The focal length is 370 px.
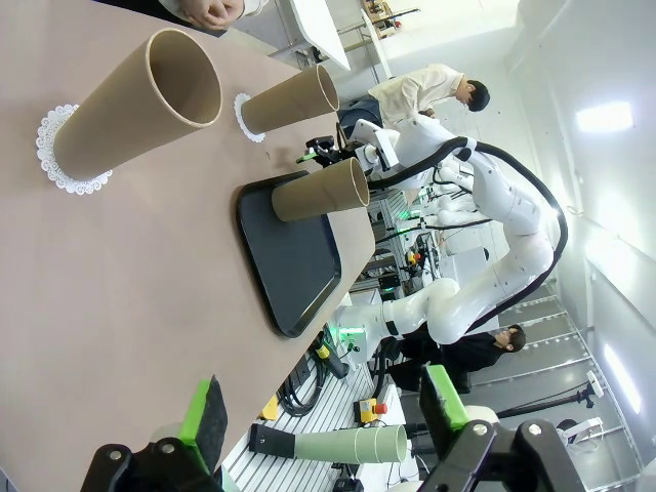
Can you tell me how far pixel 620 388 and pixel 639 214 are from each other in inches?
74.58

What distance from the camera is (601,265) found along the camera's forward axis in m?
3.123

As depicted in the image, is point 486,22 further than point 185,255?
Yes

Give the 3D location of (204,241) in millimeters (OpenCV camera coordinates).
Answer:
(-152, -16, 470)

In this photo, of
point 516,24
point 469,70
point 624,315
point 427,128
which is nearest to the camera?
point 427,128

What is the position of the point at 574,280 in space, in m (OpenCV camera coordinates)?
(3.079, 0.322, 3.795)

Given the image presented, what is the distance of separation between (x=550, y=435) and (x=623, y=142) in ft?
11.505

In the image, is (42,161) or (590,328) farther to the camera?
(590,328)

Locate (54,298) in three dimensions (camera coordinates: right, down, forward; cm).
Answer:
(-21.9, 3.7, 25.1)

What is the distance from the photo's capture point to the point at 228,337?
0.471 meters

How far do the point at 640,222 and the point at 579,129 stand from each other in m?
1.180

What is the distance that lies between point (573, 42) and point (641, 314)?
8.584 feet

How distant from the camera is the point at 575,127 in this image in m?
3.044

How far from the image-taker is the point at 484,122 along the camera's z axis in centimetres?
413.8

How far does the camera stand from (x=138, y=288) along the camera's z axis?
0.347 m

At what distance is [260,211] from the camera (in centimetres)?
62.8

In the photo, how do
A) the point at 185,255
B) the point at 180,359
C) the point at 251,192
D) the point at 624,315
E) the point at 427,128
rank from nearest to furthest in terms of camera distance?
1. the point at 180,359
2. the point at 185,255
3. the point at 251,192
4. the point at 427,128
5. the point at 624,315

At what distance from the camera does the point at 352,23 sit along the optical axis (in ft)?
12.075

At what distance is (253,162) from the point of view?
65.9cm

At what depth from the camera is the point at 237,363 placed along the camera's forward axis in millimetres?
478

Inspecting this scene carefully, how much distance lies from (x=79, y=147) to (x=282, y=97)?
40.1cm

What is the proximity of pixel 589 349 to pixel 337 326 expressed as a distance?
157.94 inches
